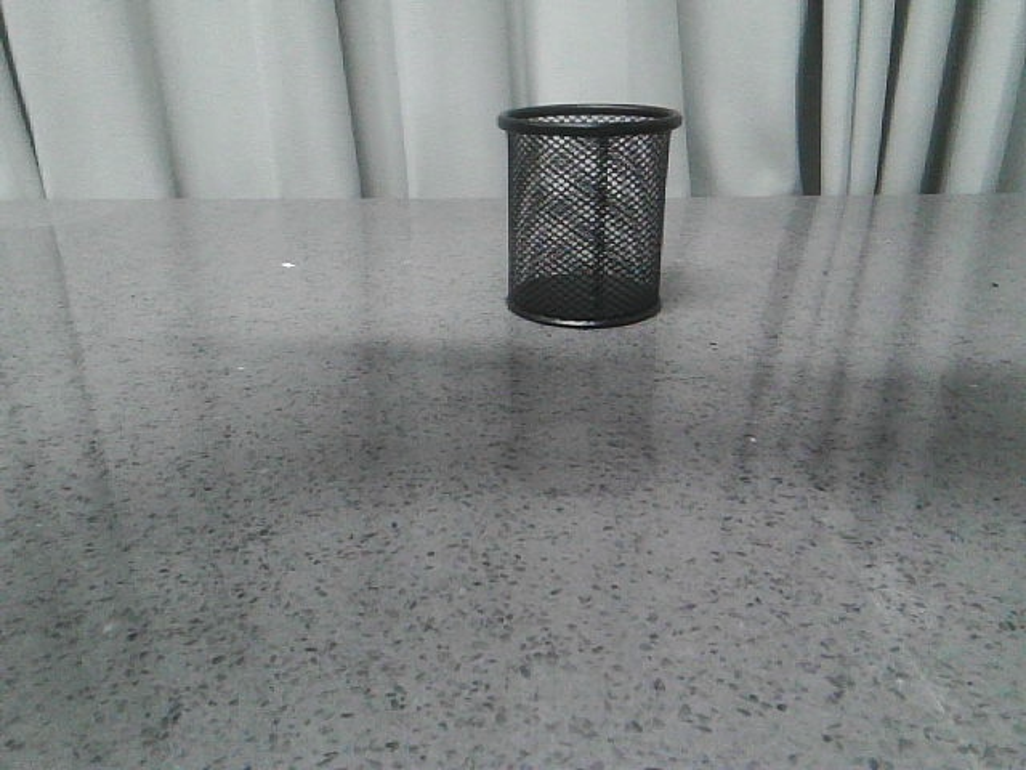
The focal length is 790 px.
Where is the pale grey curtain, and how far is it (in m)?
(100, 98), 0.637 m
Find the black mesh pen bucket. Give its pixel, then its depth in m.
(593, 262), 0.370 m
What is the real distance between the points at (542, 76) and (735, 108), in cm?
17.2
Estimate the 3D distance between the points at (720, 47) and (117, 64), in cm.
49.5
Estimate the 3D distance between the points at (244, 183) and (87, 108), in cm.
13.1
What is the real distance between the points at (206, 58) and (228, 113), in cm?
4.6
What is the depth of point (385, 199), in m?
0.717
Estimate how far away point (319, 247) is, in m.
0.683
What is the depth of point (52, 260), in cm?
68.4
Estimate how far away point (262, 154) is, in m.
0.698
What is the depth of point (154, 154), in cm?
65.9
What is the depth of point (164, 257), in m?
0.693
